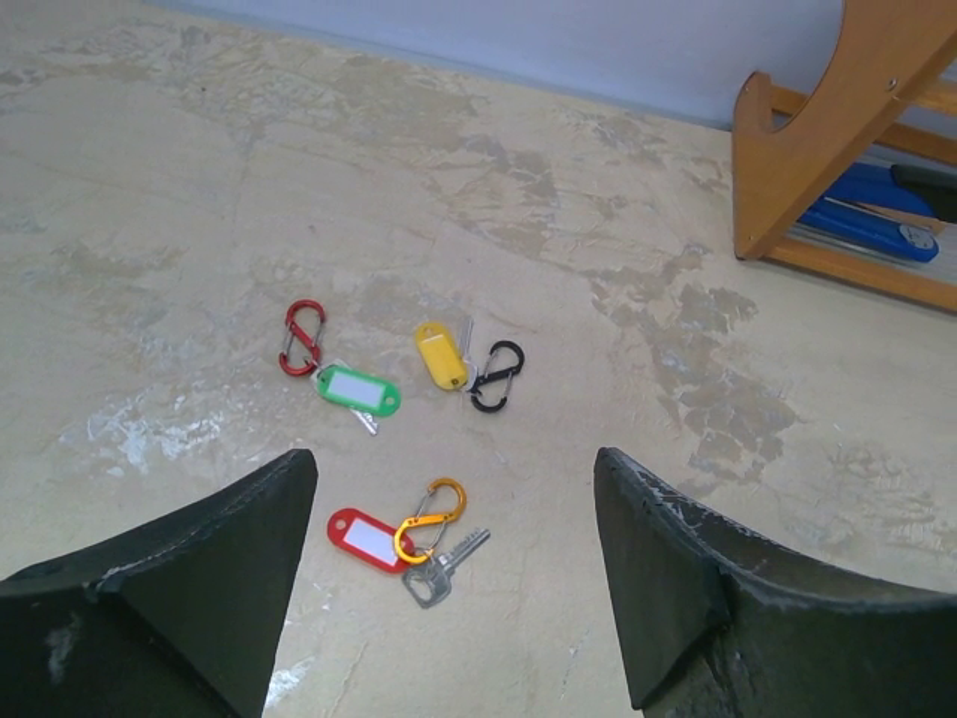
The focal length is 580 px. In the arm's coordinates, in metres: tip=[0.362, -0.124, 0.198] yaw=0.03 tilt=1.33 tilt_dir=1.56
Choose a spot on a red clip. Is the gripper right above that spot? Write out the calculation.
Red clip: at (310, 343)
Where the gripper would land: (410, 573)
Gap right in the picture ≈ -0.067 m
Gap up in the picture ≈ 0.128 m
Picture right, in the arm's axes = (cos(yaw), sin(yaw)) = (cos(0.03), sin(0.03)) = (1.000, 0.030)
Picture up, in the arm's axes = (-sin(yaw), cos(yaw)) = (-0.030, 1.000)
Move = gap right × picture right + gap up × picture up = -0.067 × (1.000, 0.030) + 0.128 × (-0.030, 1.000) = (-0.071, 0.126) m
Target = tip + move = (0.362, -0.124) + (-0.071, 0.126) = (0.291, 0.002) m
Length of the move = √((-0.071)² + 0.126²) = 0.145 m
Lined up (within 0.02 m)? 0.145 ≥ 0.02, so no
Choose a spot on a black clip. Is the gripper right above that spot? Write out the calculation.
Black clip: at (486, 377)
Where the gripper would land: (410, 573)
Gap right in the picture ≈ 0.040 m
Gap up in the picture ≈ 0.115 m
Picture right, in the arm's axes = (cos(yaw), sin(yaw)) = (cos(0.03), sin(0.03)) = (1.000, 0.030)
Picture up, in the arm's axes = (-sin(yaw), cos(yaw)) = (-0.030, 1.000)
Move = gap right × picture right + gap up × picture up = 0.040 × (1.000, 0.030) + 0.115 × (-0.030, 1.000) = (0.037, 0.116) m
Target = tip + move = (0.362, -0.124) + (0.037, 0.116) = (0.399, -0.008) m
Length of the move = √(0.037² + 0.116²) = 0.122 m
Lined up (within 0.02 m)? 0.122 ≥ 0.02, so no
